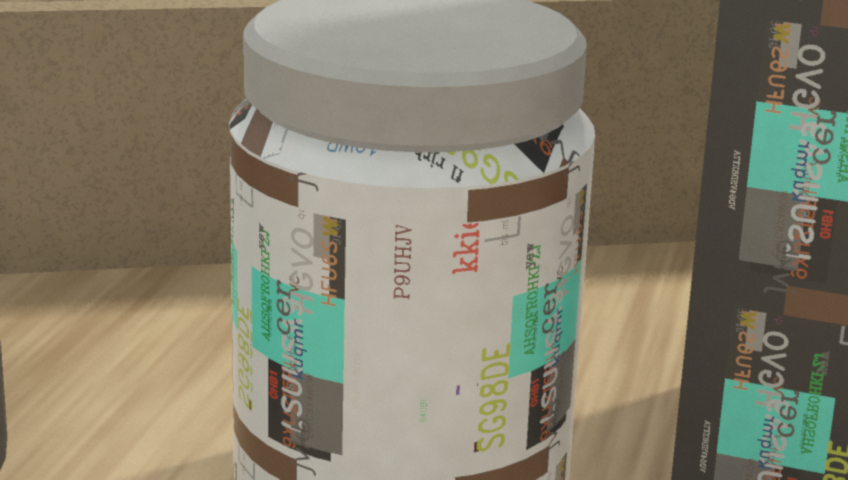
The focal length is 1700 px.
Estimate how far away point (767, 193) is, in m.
0.339
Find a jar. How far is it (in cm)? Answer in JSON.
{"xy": [408, 240], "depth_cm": 30.8}
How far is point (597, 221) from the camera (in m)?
0.503
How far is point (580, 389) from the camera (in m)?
0.421
